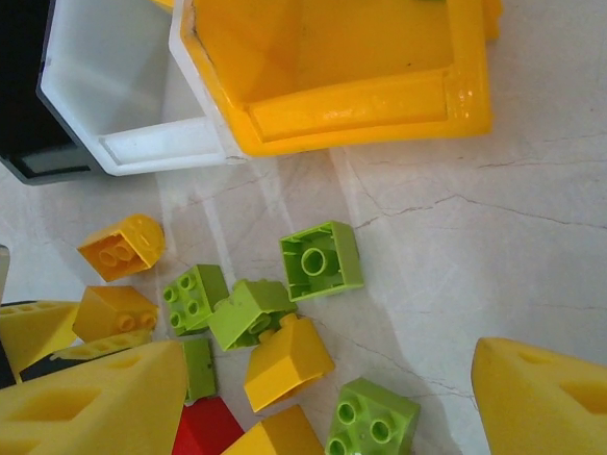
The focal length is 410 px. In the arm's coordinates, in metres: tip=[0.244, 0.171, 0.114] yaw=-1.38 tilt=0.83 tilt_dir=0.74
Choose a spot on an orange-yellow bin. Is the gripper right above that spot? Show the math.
Orange-yellow bin: at (368, 118)
Where the gripper would land: (442, 330)
Gap right in the picture: about -0.014 m
Gap up in the picture: about 0.087 m
Picture right, in the arm's axes = (cos(yaw), sin(yaw)) = (cos(-1.38), sin(-1.38)) = (0.190, -0.982)
Picture up, in the arm's axes = (-sin(yaw), cos(yaw)) = (0.982, 0.190)
Move = gap right * picture right + gap up * picture up = -0.014 * (0.190, -0.982) + 0.087 * (0.982, 0.190) = (0.083, 0.030) m
Goal = tip + move = (0.244, 0.171) + (0.083, 0.030) = (0.327, 0.201) m
Distance to move = sqrt(0.083^2 + 0.030^2) = 0.088 m
Lined up (within 0.02 m)? 0.088 >= 0.02, so no
